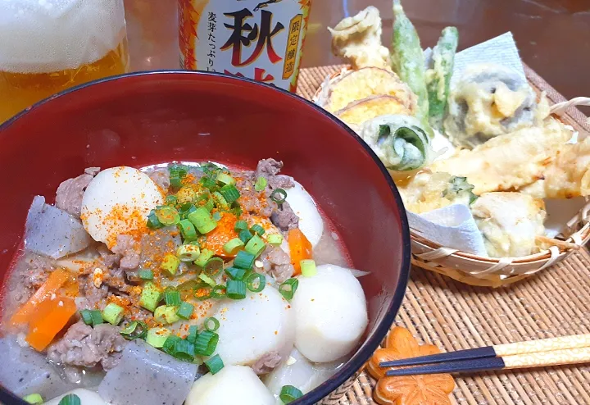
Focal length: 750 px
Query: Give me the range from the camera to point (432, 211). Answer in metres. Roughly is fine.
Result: Around 0.32 metres
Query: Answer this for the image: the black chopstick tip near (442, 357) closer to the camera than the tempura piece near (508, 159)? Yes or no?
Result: Yes
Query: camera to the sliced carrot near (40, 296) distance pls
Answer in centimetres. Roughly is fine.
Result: Around 27 centimetres
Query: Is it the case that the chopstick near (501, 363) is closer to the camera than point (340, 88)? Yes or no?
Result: Yes
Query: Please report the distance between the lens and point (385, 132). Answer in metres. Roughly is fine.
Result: Around 0.34 metres
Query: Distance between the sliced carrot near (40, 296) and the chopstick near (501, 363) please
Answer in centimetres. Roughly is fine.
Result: Around 18 centimetres
